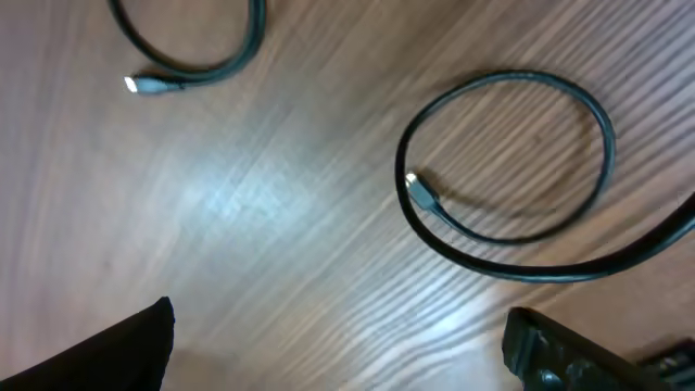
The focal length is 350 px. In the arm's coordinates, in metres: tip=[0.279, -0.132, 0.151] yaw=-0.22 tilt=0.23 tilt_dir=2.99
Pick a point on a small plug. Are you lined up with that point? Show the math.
Small plug: at (416, 187)
Going straight down, the gripper lands at: (400, 146)
Error right in the image ≈ 0.013 m
Error up in the image ≈ -0.028 m
Image right, in the arm's axes = (cos(yaw), sin(yaw)) = (cos(-0.22), sin(-0.22)) = (0.976, -0.218)
Image up, in the arm's axes = (-sin(yaw), cos(yaw)) = (0.218, 0.976)
Move = error right · image right + error up · image up = 0.013 · (0.976, -0.218) + (-0.028) · (0.218, 0.976) = (0.007, -0.030) m
Target = tip + move = (0.279, -0.132) + (0.007, -0.030) = (0.286, -0.162) m
Length of the move = √(0.007² + (-0.030)²) = 0.031 m
Lined up (within 0.02 m)? 0.031 ≥ 0.02, so no
